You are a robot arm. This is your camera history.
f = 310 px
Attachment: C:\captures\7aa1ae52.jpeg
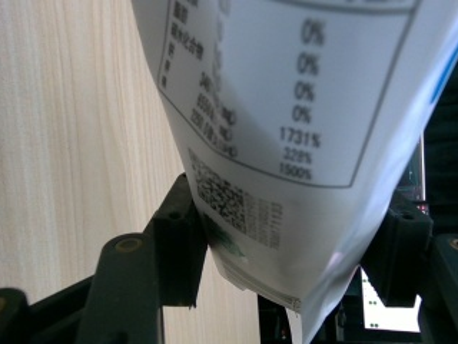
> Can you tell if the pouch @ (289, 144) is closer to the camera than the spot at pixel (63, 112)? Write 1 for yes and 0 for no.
1
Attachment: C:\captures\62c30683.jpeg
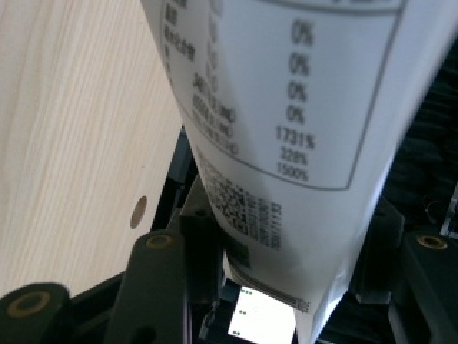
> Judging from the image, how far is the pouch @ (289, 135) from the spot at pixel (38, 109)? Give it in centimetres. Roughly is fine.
20 centimetres
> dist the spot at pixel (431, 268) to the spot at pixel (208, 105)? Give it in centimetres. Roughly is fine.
5 centimetres
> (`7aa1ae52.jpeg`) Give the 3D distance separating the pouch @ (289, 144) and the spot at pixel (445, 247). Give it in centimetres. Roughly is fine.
5 centimetres
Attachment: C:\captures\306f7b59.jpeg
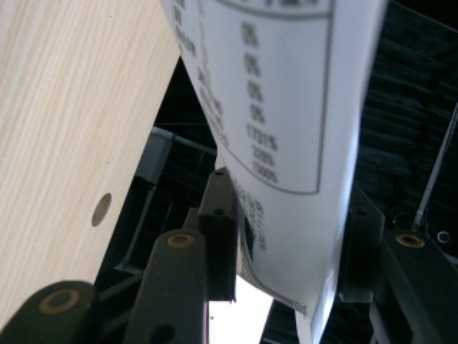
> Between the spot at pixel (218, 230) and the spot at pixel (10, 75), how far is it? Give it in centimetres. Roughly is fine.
20 centimetres
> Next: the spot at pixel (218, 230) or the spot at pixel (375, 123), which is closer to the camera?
the spot at pixel (218, 230)
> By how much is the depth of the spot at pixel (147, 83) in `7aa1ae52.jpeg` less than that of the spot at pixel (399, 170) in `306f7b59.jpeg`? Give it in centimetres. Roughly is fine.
193 centimetres
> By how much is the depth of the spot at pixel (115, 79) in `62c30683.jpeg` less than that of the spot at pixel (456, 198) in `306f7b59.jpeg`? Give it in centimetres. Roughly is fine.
187 centimetres
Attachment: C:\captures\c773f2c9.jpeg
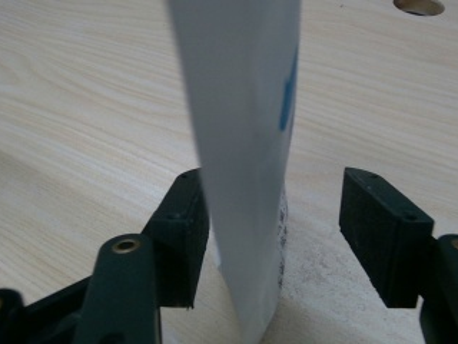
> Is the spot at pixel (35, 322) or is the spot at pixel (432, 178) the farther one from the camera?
the spot at pixel (432, 178)
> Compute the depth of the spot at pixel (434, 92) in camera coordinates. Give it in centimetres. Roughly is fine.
22 centimetres
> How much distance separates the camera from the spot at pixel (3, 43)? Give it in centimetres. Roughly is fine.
28 centimetres
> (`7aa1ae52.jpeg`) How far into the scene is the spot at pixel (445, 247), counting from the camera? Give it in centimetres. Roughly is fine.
6 centimetres
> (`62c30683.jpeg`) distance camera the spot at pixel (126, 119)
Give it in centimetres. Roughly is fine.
32 centimetres
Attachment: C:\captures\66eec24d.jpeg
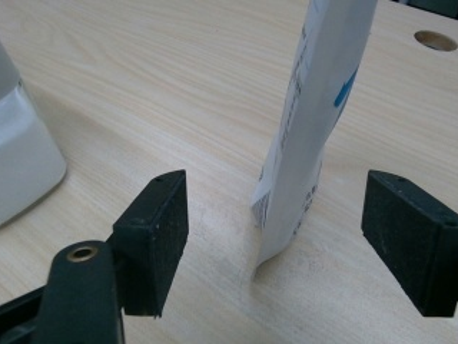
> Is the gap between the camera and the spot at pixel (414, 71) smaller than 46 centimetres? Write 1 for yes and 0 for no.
1
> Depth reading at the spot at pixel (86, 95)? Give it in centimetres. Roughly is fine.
26 centimetres
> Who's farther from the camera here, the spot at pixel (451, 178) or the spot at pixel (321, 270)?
the spot at pixel (451, 178)
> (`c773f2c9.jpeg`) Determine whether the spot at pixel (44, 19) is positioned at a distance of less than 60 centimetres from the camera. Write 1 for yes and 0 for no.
1
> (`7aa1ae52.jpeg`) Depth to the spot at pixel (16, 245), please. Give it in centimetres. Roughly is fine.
15 centimetres
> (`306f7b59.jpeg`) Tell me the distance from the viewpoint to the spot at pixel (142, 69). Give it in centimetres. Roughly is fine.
39 centimetres
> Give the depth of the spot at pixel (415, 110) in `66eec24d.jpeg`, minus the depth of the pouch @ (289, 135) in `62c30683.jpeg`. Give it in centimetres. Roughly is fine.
21 centimetres
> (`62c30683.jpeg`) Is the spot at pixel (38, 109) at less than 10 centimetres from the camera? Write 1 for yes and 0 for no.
0
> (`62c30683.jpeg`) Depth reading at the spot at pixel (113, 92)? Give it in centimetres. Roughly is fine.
28 centimetres
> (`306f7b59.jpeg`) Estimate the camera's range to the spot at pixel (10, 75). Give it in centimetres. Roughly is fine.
20 centimetres
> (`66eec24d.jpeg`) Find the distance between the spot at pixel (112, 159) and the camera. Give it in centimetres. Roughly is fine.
21 centimetres
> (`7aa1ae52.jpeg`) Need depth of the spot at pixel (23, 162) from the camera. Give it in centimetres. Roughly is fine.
15 centimetres
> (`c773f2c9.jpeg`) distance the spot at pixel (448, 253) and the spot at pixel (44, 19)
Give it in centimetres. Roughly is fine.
37 centimetres
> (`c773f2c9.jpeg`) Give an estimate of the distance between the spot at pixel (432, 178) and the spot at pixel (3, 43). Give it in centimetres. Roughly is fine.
35 centimetres
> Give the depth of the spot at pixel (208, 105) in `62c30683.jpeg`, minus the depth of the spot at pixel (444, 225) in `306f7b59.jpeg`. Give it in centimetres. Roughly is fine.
-212 centimetres
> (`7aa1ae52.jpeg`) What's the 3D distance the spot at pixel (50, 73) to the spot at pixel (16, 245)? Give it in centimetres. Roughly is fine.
9 centimetres
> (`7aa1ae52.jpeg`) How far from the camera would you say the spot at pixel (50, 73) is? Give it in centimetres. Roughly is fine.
17 centimetres
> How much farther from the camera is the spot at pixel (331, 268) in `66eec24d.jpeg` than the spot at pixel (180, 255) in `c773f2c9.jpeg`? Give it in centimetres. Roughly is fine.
10 centimetres
